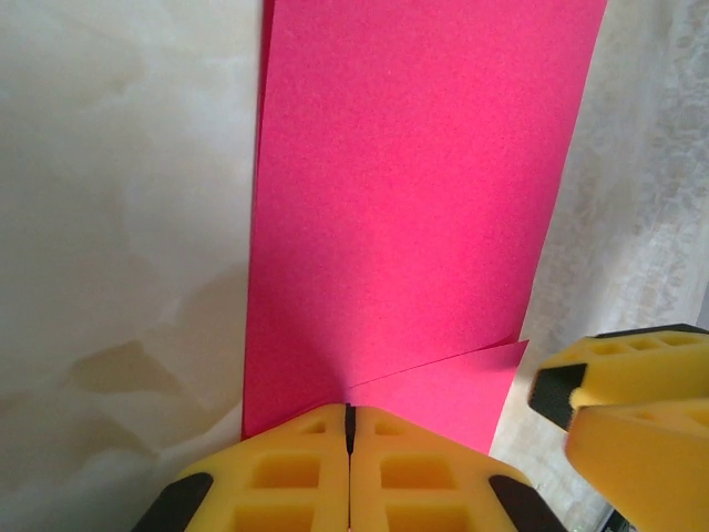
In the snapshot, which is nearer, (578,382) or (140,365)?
(140,365)

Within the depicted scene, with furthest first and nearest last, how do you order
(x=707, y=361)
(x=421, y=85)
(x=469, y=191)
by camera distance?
(x=707, y=361) > (x=469, y=191) > (x=421, y=85)

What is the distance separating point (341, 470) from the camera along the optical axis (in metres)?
0.065

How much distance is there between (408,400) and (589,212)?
115 mm

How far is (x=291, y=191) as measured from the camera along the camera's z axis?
7.2 centimetres

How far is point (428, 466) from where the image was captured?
0.071m

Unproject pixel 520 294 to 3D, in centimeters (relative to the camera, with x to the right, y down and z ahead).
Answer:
(5.7, 0.8, 14.3)

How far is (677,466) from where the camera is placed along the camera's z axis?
0.092 m

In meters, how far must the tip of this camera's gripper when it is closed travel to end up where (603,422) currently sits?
0.062

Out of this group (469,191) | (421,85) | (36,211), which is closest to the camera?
(36,211)

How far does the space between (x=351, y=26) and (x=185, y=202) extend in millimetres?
41

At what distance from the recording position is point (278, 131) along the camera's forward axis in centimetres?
6.8

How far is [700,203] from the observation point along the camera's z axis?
0.332 m

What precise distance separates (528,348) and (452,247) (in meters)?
0.075

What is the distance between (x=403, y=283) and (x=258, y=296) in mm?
38

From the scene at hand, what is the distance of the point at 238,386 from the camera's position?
7.5 cm

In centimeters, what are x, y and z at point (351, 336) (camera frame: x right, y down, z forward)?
(0.1, 1.4, 9.1)

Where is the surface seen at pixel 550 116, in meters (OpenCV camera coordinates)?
(0.060, -0.045, 0.128)

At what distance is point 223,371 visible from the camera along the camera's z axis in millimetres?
72

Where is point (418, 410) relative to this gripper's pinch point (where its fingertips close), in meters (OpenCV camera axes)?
(0.018, 0.004, 0.023)

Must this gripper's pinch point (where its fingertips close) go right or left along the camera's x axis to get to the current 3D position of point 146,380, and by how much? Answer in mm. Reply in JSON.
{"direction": "left", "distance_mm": 30}

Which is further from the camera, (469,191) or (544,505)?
(469,191)

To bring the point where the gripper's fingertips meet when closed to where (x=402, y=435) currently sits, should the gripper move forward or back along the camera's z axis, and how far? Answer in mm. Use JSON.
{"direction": "back", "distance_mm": 17}

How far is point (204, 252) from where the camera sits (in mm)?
64

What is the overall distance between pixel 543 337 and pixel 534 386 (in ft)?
0.108

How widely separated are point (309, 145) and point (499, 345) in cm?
10.0
